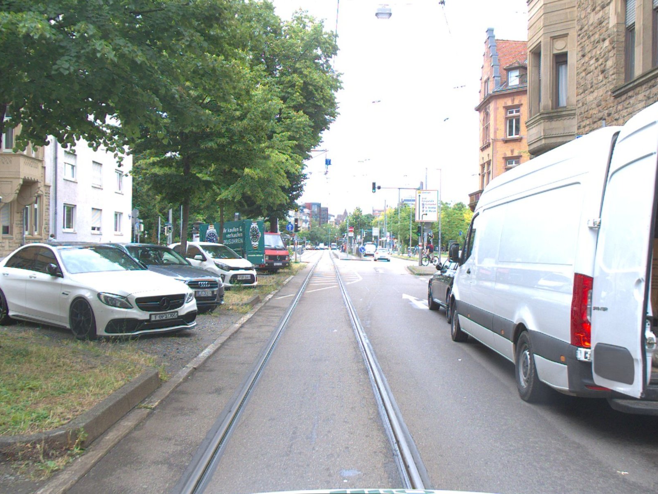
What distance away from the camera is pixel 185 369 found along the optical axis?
7.87 m

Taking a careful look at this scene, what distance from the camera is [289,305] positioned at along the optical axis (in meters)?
17.3

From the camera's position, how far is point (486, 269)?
893cm

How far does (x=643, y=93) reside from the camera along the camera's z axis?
1460 centimetres

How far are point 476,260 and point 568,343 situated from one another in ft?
14.1

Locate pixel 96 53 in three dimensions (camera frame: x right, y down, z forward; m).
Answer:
(-1.99, -1.58, 5.73)

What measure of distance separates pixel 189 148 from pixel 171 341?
7.92 m

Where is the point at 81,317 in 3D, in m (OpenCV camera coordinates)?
(-3.77, 1.02, 10.23)

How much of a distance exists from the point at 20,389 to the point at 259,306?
32.8ft

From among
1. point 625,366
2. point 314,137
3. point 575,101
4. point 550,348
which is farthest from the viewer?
point 314,137

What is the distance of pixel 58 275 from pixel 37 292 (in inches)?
19.9

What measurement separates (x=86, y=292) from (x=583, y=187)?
737 centimetres

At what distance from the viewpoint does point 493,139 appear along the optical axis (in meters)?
51.6

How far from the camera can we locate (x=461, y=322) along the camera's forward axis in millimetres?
10756

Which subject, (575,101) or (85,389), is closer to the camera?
(85,389)

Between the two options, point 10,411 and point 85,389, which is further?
point 85,389

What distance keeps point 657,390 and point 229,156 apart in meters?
14.5

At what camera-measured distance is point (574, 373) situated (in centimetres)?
556

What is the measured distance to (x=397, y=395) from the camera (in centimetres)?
689

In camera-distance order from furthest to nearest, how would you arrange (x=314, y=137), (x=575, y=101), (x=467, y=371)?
(x=314, y=137) > (x=575, y=101) > (x=467, y=371)

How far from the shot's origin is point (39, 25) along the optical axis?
520cm

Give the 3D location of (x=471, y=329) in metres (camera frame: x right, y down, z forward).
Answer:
(2.16, 1.20, 10.02)

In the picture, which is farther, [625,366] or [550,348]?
[550,348]
